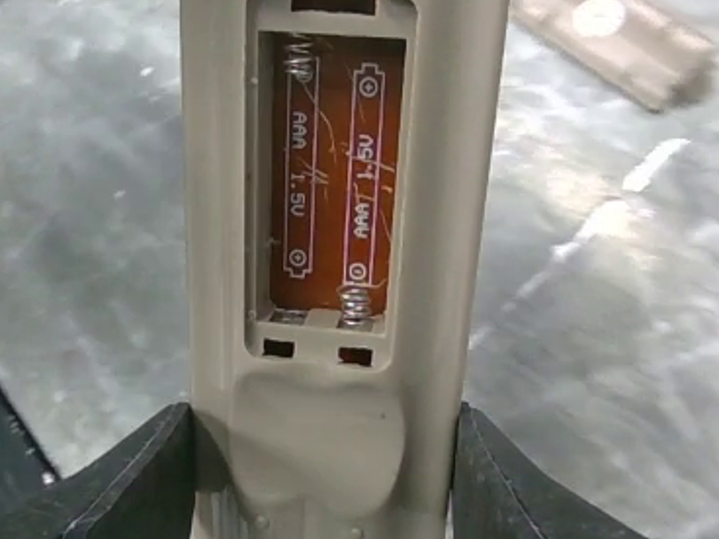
For this image, is the remote control at 215,159 less than 51 mm away from the camera? (Y/N)
N.
what is distance of the point at 620,200 to the camera
(in mm)
215
Please estimate how far the point at 335,342 lies from the remote control at 215,159. (in mm)
34
Between the point at 598,532 and the point at 465,325, which is nearer the lens?
point at 598,532
